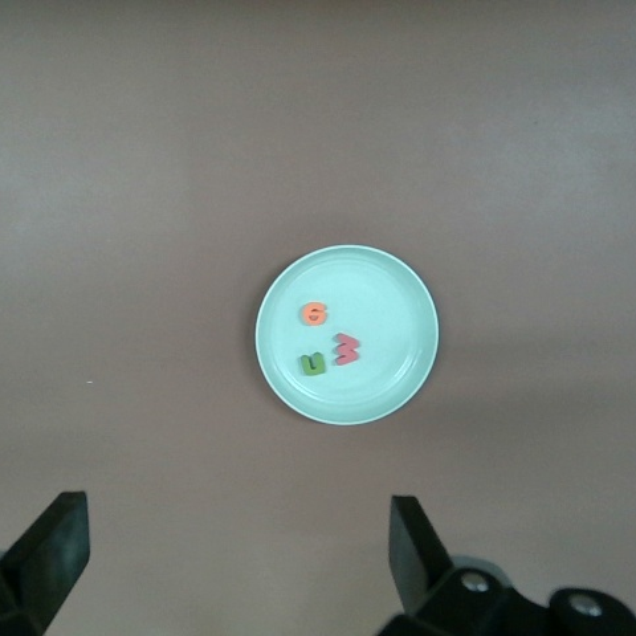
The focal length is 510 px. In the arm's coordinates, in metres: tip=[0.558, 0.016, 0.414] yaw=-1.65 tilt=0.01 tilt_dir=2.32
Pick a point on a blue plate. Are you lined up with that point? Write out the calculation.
Blue plate: at (355, 292)
Going straight down, the gripper lands at: (266, 330)
Error right in the image ~ 0.099 m
Error up in the image ~ 0.040 m
Image right, in the arm's axes = (cos(yaw), sin(yaw)) = (cos(-1.65), sin(-1.65)) = (-0.079, -0.997)
Image up, in the arm's axes = (-sin(yaw), cos(yaw)) = (0.997, -0.079)
Move = error right * image right + error up * image up = 0.099 * (-0.079, -0.997) + 0.040 * (0.997, -0.079) = (0.032, -0.102) m
New position = tip + move = (0.558, 0.016) + (0.032, -0.102) = (0.590, -0.086) m
Length of the move = sqrt(0.032**2 + (-0.102)**2) = 0.107 m
Lined up (within 0.02 m)? 0.107 >= 0.02, so no
